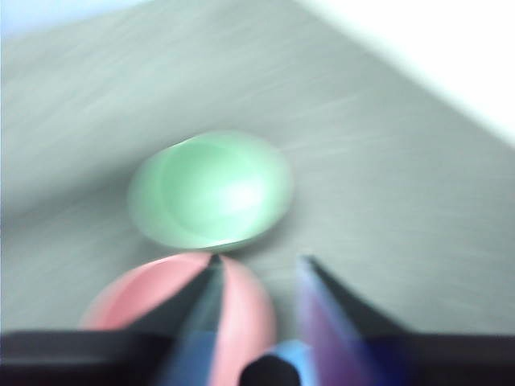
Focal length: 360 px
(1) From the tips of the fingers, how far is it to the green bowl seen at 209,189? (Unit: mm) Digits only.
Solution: 329
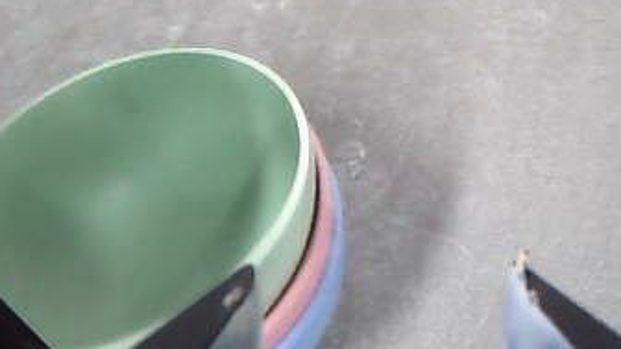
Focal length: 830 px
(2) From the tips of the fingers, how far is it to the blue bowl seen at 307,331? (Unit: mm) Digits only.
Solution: 192
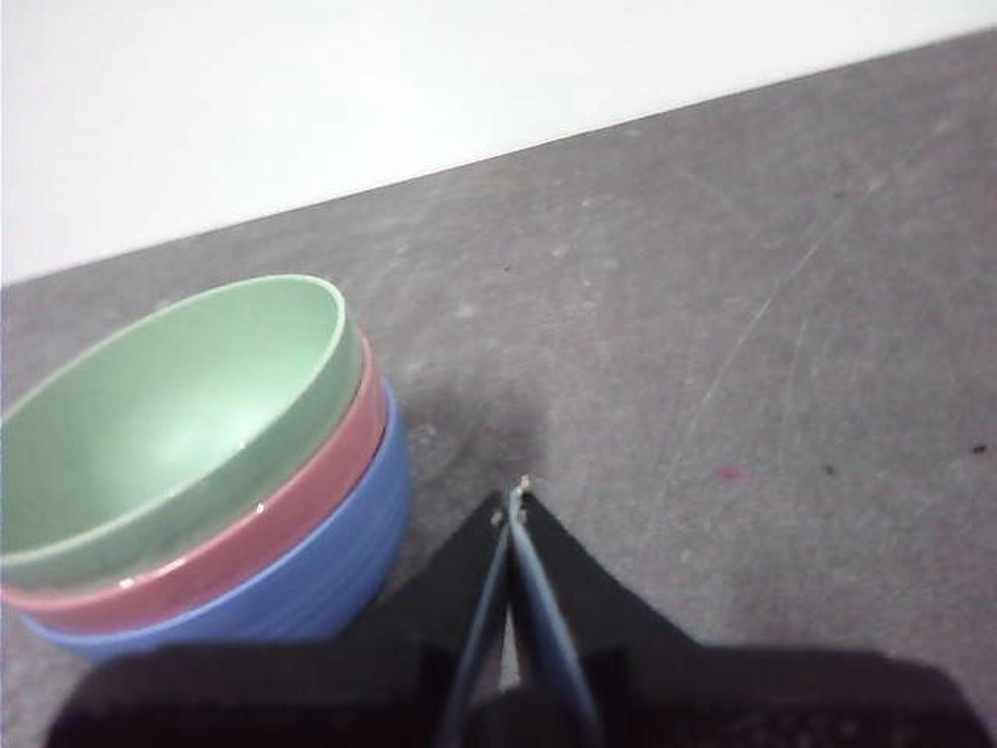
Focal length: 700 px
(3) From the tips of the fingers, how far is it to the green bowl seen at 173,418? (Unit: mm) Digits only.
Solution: 240
